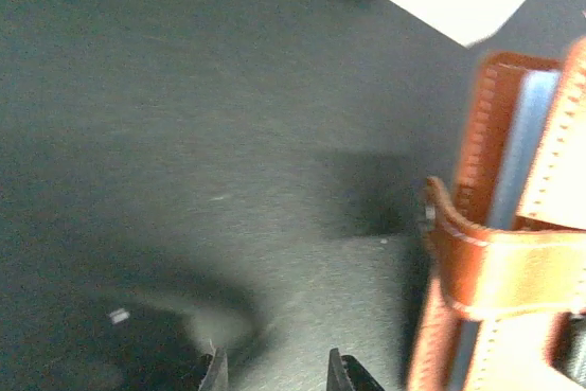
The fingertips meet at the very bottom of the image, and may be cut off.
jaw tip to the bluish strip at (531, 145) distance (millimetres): 75
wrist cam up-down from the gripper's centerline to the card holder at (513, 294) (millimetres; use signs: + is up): +22
